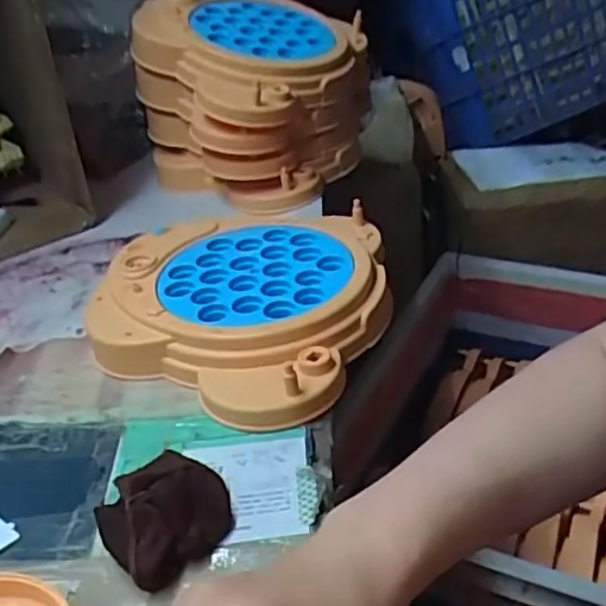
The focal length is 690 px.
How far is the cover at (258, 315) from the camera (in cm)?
58.4
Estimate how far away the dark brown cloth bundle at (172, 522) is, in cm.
41.7
